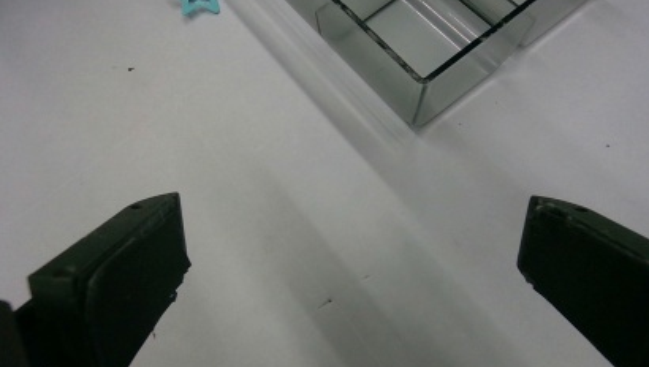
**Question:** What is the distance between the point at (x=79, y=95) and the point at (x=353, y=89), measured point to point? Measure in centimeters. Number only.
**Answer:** 14.4

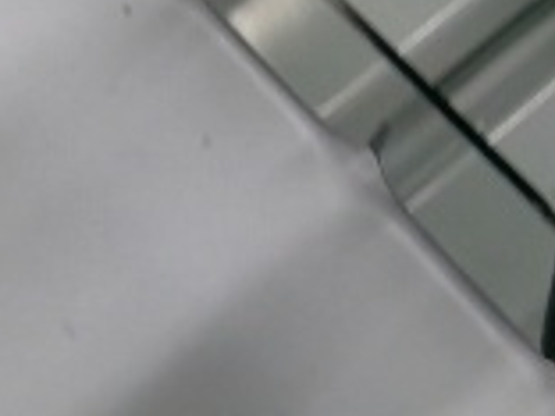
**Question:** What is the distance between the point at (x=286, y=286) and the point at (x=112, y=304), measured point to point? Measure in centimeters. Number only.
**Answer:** 3.5

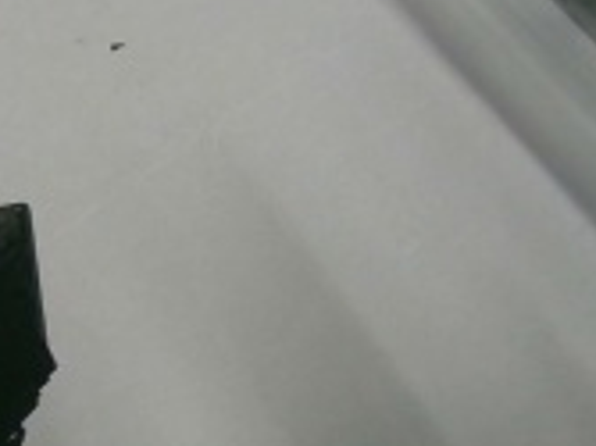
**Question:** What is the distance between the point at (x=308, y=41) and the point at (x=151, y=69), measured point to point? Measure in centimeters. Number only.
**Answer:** 3.7

